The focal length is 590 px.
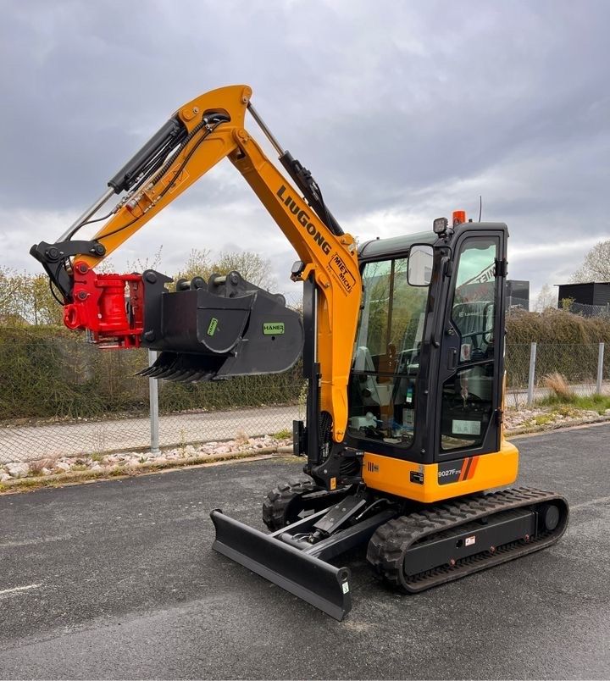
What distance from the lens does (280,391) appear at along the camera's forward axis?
12.9m

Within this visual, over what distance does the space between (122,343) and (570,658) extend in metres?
3.19

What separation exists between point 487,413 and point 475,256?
127 centimetres

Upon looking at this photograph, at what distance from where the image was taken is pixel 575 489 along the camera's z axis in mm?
7016

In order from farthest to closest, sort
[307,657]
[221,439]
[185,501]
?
[221,439], [185,501], [307,657]

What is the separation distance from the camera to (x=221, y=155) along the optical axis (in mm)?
3941

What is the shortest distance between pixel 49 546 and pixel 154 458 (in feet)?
10.3

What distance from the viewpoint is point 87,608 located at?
12.9 feet

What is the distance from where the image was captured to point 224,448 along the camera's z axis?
8.80 meters

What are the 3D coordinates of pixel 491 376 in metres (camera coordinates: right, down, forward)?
(1.49, 0.29, 4.73)

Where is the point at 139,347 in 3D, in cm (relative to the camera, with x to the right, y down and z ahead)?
(-104, 5, 373)

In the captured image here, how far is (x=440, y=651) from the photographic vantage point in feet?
11.2

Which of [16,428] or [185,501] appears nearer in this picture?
[185,501]

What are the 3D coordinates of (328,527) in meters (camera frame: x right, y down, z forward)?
(0.17, 1.40, 4.43)

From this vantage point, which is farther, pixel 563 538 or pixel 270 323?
pixel 563 538

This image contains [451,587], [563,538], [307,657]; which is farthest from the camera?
[563,538]

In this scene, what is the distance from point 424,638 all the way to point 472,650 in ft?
0.92

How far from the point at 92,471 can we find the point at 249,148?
16.2 ft

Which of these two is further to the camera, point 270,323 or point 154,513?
point 154,513

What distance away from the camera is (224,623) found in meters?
3.71

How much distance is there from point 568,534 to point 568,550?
401 millimetres

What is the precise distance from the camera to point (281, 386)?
1288 cm

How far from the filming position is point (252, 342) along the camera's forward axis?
380 centimetres
